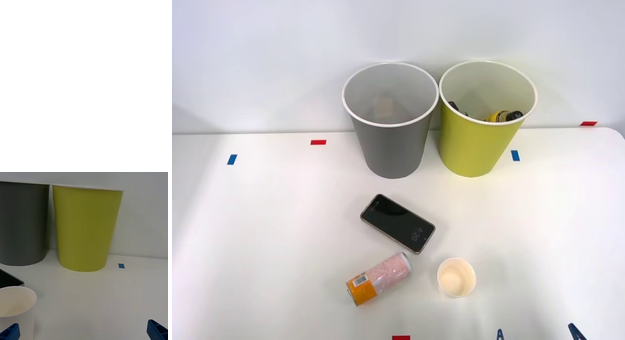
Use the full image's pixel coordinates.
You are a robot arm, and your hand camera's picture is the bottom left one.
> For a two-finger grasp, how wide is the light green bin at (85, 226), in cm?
About 16.6 cm
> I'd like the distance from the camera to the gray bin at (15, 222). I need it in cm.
About 45.3 cm
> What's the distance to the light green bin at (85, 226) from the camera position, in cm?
About 44.7 cm
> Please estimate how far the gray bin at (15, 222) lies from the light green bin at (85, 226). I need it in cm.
About 18.5 cm
